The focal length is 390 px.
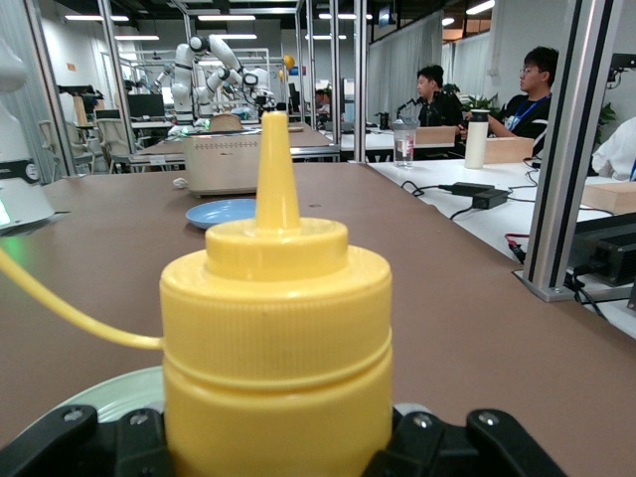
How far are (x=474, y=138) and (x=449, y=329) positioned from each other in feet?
3.87

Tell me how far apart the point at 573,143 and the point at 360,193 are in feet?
2.22

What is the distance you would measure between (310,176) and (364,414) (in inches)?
51.71

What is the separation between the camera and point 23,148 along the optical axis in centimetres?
85.7

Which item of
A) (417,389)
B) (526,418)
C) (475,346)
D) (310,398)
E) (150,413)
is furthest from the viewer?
(475,346)

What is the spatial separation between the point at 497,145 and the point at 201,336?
1669 millimetres

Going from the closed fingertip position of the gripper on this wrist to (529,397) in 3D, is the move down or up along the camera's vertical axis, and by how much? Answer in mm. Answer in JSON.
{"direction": "down", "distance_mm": 83}

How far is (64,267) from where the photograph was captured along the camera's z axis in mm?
653

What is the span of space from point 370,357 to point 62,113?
1742 millimetres

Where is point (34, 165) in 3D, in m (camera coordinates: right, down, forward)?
(-0.669, -0.175, 0.890)

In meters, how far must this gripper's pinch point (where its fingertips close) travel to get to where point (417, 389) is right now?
0.24

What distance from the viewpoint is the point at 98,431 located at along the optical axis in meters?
0.10

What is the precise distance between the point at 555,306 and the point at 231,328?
0.53m

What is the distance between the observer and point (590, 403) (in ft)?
1.10

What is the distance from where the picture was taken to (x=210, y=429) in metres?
0.08

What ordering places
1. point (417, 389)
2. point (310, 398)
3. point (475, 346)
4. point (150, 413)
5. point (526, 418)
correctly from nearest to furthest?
point (310, 398)
point (150, 413)
point (526, 418)
point (417, 389)
point (475, 346)

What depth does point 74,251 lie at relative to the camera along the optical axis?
0.72m

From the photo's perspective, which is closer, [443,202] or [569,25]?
[569,25]

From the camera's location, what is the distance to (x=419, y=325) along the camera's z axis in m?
0.46

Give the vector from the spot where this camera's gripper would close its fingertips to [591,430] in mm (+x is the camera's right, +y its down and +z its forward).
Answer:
(232, 95, 146)

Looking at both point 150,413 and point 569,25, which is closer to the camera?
point 150,413

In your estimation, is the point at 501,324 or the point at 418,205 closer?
the point at 501,324

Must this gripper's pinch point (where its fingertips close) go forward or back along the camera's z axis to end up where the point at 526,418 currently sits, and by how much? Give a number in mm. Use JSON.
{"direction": "forward", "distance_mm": 159}

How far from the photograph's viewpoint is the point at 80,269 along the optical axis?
646mm

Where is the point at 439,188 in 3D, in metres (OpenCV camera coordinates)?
(0.347, -0.151, 1.118)

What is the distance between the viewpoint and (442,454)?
0.318ft

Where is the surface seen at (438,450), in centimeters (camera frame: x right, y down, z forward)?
(3.0, 5.4, 9.8)
